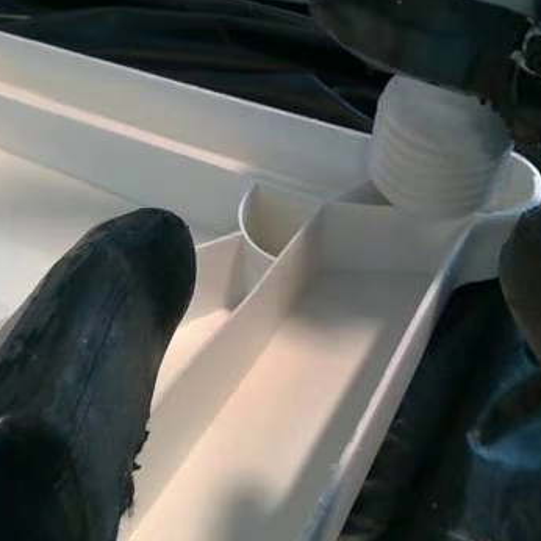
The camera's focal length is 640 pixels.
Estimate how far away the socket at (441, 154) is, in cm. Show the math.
True size ≈ 4.2 cm
Edge pixels: (372, 135), (497, 170)
Apparent size = √((497 - 372)² + (170 - 135)²) = 130 px
Distance from the camera = focal length · true size / apparent size = 640 · 4.2 / 130 = 20.7 cm
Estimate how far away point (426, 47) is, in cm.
16.1
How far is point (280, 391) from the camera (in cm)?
20.3
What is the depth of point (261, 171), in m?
0.278
